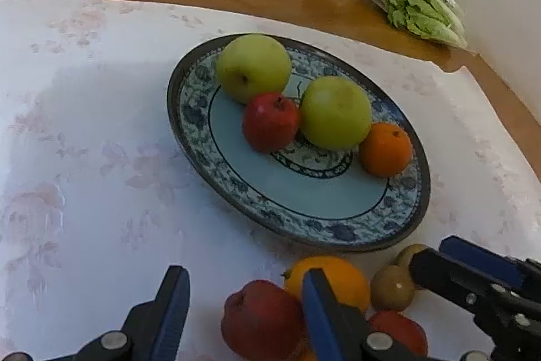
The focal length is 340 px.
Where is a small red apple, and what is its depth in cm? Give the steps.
Location: (271, 121)
Edges: (270, 92), (270, 151)
Size in the image = 151 - 92 = 59 px
Real size ≈ 3.2 cm
Depth = focal length · real size / size in the image = 340 · 3.2 / 59 = 18.4 cm
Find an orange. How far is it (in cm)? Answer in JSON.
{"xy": [388, 151], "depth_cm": 19.1}
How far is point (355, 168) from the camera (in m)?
0.207
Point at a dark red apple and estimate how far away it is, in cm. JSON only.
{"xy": [261, 326], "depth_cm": 11.1}
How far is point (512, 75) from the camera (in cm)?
52.7
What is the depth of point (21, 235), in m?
0.127
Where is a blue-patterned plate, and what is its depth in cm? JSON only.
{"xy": [317, 196], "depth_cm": 18.5}
